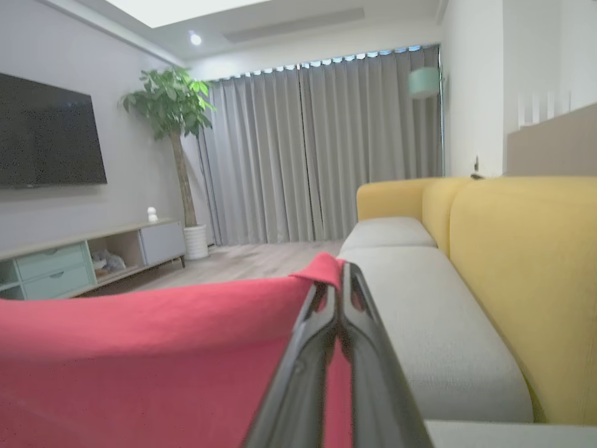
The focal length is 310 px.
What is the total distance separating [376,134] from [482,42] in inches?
69.28

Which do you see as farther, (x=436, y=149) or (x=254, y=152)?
(x=254, y=152)

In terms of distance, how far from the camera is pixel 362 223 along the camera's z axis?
2.553 m

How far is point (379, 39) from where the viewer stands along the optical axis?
3.365m

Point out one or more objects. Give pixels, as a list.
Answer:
- red fabric [137, 354]

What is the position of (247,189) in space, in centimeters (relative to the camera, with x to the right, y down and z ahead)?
(-64.2, -43.4, 405.3)

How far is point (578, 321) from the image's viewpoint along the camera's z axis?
16.68 inches

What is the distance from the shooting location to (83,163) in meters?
2.524

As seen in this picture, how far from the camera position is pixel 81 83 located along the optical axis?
106.83 inches

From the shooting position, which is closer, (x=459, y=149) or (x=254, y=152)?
(x=459, y=149)

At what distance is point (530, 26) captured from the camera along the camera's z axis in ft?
4.644

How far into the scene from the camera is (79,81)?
8.846ft

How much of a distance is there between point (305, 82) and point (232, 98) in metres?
0.918

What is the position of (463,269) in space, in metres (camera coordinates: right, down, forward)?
(0.660, 0.178, 1.145)

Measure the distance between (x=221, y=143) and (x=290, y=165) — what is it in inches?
37.18

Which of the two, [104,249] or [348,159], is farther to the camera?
[348,159]

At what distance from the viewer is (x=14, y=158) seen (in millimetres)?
2065

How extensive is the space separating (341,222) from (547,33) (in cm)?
263.0
